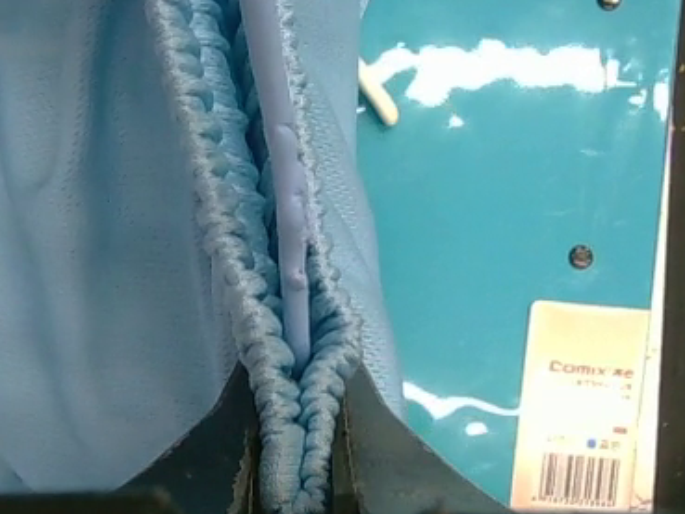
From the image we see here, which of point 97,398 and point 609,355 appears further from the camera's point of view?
point 609,355

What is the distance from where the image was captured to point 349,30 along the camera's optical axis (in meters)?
0.192

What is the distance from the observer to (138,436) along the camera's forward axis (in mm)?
192

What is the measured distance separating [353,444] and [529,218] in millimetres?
166

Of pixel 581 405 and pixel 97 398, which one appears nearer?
pixel 97 398

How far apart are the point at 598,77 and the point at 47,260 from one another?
0.600ft

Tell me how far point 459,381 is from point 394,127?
0.284 feet

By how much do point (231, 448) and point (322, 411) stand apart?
0.061 feet

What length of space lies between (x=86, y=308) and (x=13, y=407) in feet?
0.128

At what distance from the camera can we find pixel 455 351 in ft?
0.794

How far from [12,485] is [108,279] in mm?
78

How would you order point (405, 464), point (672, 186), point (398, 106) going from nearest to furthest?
point (405, 464) < point (398, 106) < point (672, 186)

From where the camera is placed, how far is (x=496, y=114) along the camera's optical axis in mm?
243

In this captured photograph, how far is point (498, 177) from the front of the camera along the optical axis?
0.243 m

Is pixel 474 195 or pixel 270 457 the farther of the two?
pixel 474 195

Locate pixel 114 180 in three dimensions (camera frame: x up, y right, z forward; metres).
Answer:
(0.019, -0.057, 0.182)

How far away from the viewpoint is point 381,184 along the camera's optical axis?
9.47 inches

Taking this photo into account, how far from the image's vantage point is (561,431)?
245 mm

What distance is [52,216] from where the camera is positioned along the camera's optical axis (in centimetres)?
18.5

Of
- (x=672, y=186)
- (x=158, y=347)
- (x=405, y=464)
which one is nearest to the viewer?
(x=405, y=464)

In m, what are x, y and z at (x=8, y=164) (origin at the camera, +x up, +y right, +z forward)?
(0.024, -0.087, 0.187)

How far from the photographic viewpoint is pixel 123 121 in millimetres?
178

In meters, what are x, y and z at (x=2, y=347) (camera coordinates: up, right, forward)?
(-0.025, -0.093, 0.195)
